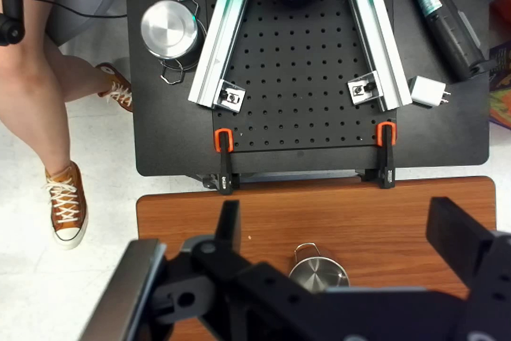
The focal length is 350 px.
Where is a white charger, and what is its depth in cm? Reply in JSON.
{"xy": [429, 90], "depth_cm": 56.3}
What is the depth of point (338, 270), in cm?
52.4
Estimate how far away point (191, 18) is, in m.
0.513
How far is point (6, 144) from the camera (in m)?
1.448
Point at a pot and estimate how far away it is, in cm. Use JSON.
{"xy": [318, 272], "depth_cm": 57.0}
